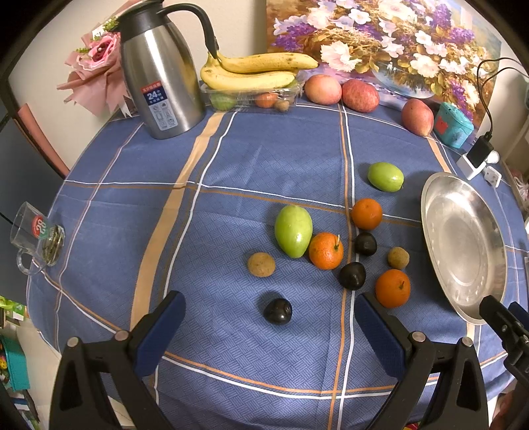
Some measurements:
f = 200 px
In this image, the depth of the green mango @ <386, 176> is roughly 0.216 m.
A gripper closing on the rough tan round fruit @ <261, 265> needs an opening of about 0.026 m.
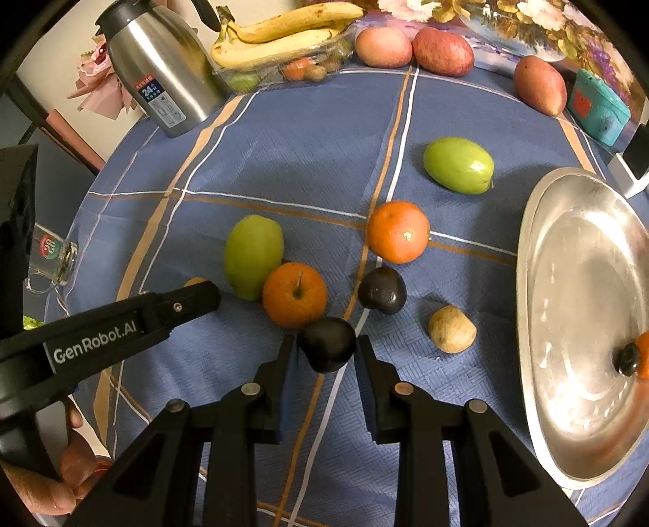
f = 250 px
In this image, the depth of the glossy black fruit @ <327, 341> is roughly 0.112 m.
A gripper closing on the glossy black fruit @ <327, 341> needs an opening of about 0.026 m.
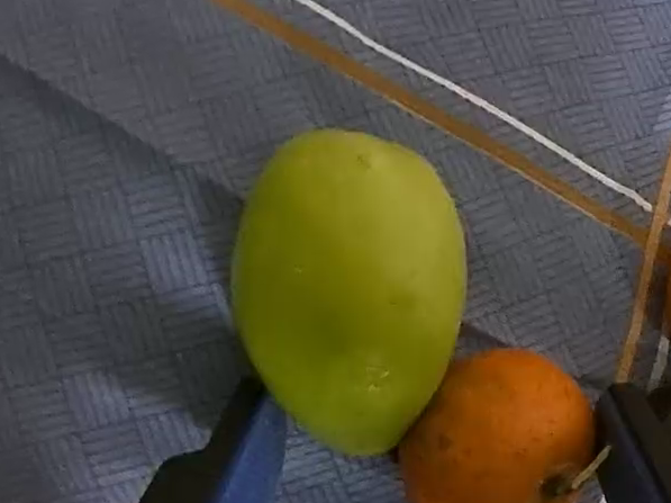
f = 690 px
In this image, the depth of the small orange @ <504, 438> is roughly 0.106 m.
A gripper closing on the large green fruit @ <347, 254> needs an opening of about 0.036 m.
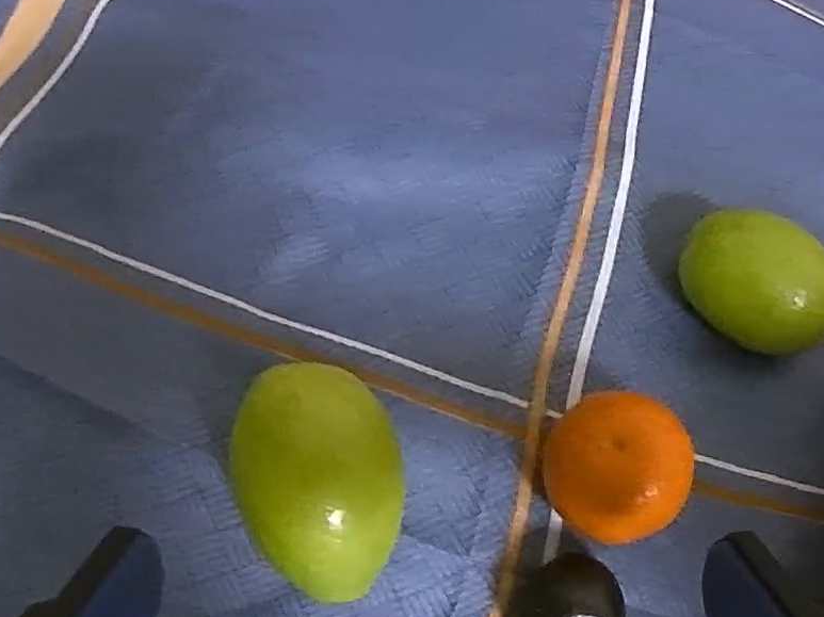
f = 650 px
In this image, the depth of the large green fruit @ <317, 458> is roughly 0.128 m.
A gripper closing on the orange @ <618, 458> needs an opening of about 0.035 m.
